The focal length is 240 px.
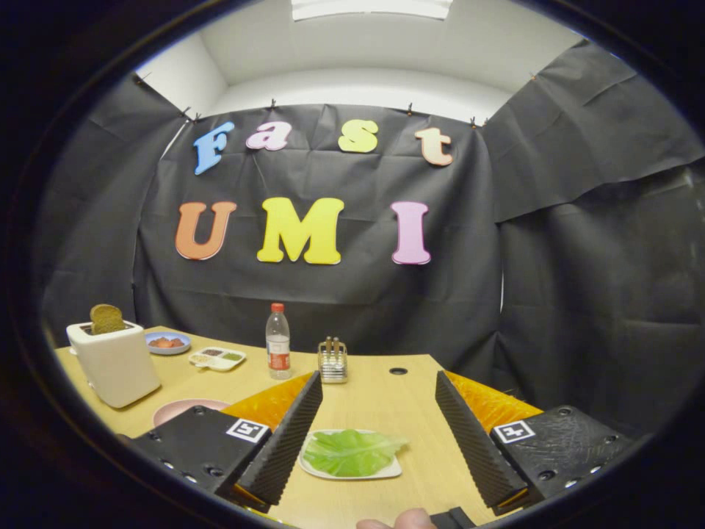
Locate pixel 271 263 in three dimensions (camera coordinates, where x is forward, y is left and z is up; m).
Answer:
(0.968, 0.347, 0.006)

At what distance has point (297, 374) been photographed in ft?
1.899

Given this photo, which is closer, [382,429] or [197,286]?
[382,429]

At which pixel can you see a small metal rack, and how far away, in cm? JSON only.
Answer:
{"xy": [333, 361], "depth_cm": 55.6}

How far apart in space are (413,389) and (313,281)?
634 mm

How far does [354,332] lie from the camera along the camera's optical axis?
944 mm

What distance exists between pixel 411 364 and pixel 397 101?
154.2 cm

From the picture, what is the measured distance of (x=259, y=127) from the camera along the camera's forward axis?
1017mm

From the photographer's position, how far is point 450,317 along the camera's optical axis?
3.077ft

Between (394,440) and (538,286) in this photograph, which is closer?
(394,440)

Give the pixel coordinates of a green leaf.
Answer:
[352,451]

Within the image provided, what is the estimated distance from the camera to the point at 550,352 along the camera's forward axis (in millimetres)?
543

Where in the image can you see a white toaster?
(114,361)

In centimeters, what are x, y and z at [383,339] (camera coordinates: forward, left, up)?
(95.2, -12.5, -36.2)

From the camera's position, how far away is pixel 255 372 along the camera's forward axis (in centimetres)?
56.0

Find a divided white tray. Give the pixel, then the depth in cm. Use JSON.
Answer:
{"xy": [217, 358], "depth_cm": 58.2}

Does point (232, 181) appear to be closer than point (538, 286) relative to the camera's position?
No

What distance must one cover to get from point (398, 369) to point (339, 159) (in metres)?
1.033

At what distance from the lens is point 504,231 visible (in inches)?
35.61

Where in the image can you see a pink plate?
[178, 408]

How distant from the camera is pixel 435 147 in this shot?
103.6 cm

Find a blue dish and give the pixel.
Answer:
(167, 342)

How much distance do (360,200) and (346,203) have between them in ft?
0.210
